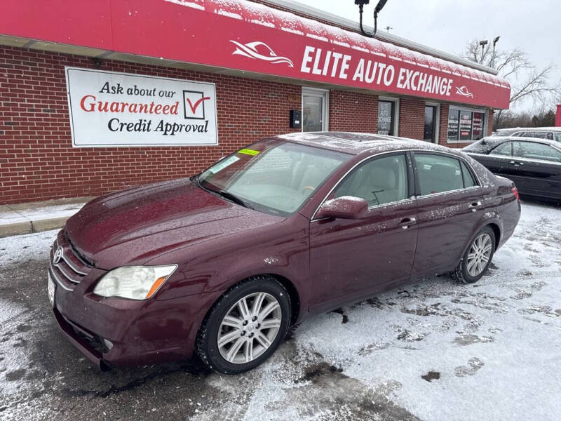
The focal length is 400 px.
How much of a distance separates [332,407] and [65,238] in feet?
6.98

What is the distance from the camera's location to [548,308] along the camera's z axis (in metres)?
3.69

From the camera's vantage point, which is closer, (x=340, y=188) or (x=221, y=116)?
(x=340, y=188)

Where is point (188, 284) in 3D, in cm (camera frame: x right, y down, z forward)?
(-53, 42, 226)

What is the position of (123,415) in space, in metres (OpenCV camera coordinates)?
(-0.86, 1.12, 2.18)

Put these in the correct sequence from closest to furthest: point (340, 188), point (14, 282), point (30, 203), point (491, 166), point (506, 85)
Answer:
point (340, 188)
point (14, 282)
point (30, 203)
point (491, 166)
point (506, 85)

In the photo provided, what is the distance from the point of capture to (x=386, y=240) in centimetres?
321

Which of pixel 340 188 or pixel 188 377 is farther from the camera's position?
pixel 340 188

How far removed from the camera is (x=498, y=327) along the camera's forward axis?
10.9 ft

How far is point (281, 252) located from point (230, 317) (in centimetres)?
52

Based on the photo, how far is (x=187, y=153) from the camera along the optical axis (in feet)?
27.3

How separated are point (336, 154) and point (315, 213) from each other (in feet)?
2.30

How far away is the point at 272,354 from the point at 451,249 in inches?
84.3

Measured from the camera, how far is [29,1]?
16.8 ft

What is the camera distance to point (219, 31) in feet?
23.1

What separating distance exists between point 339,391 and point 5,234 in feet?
15.9

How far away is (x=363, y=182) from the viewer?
320 centimetres

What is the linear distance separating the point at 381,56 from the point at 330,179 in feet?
28.8

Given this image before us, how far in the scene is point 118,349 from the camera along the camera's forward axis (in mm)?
2189

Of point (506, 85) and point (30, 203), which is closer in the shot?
point (30, 203)

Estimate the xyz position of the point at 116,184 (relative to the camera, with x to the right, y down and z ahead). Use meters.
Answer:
(-3.07, -0.48, 7.45)

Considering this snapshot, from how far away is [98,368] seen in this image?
226 centimetres

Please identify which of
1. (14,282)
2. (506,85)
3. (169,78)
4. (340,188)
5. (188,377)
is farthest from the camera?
(506,85)
